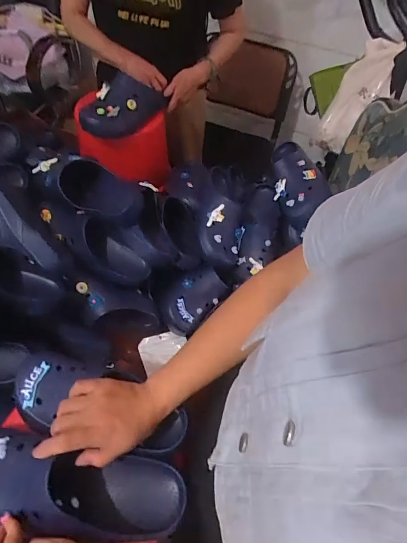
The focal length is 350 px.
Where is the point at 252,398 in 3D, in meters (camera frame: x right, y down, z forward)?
(0.040, 0.103, 0.282)

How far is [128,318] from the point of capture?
83.9cm

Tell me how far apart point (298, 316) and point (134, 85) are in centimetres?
88.1

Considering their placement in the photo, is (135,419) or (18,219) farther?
(18,219)

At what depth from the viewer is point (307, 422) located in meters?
0.210

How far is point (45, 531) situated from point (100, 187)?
1.906 feet

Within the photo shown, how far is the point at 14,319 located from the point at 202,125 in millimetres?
1169

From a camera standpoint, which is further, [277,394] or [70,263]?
[70,263]

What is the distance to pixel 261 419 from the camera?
0.832 feet

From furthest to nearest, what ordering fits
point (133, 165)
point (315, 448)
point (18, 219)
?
point (133, 165)
point (18, 219)
point (315, 448)

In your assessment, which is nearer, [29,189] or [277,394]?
[277,394]

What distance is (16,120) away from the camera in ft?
3.984

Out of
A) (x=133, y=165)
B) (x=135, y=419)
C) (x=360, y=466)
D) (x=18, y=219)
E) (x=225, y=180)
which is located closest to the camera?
(x=360, y=466)

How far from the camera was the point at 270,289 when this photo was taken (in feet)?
1.377

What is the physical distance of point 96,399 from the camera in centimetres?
43.6

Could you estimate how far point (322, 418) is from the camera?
20.3 cm

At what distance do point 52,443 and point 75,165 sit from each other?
52.0 centimetres

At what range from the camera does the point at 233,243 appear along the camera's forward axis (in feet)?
2.874

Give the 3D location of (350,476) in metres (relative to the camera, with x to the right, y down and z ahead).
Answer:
(0.076, 0.106, 0.178)

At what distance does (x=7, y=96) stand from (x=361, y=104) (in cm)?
166.8

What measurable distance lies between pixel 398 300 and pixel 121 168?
1058 mm

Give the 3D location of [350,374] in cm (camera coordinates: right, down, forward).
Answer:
(8.6, 6.0, 20.2)

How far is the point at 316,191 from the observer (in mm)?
864
